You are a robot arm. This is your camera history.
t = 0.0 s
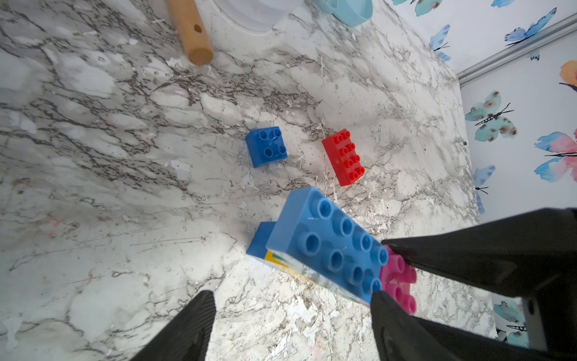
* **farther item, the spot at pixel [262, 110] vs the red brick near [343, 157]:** The red brick near [343, 157]
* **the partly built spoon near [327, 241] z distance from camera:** 3.6 inches
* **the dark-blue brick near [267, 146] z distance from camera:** 7.8 inches
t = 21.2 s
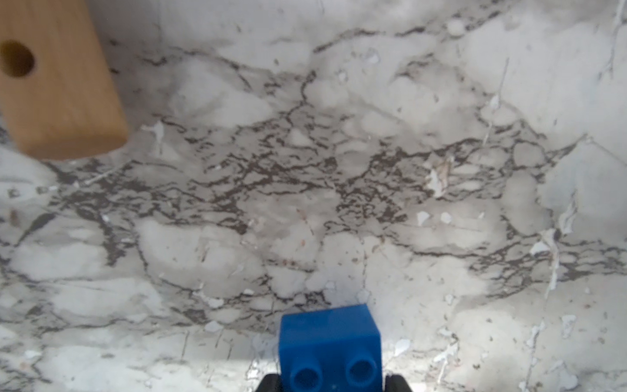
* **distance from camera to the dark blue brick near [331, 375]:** 3.2 inches
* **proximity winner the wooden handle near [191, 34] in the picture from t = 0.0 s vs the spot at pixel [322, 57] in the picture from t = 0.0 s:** The wooden handle near [191, 34] in the picture from t = 0.0 s
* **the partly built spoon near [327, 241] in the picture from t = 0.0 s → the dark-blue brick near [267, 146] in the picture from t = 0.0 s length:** 5.1 inches
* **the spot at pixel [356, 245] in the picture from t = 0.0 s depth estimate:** 3.8 inches
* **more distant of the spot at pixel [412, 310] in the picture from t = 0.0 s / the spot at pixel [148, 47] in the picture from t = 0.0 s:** The spot at pixel [148, 47] in the picture from t = 0.0 s
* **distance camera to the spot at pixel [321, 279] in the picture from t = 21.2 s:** 4.1 inches
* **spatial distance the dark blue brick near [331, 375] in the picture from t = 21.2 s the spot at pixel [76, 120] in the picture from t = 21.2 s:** 3.5 inches
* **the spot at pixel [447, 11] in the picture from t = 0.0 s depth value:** 19.5 inches
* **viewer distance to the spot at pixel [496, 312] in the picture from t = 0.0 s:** 22.6 inches
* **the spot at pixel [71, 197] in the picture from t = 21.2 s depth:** 3.9 inches
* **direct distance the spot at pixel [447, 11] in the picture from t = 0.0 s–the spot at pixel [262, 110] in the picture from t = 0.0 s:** 23.3 inches
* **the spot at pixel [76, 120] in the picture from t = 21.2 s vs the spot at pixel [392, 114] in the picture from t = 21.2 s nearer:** The spot at pixel [76, 120] in the picture from t = 21.2 s
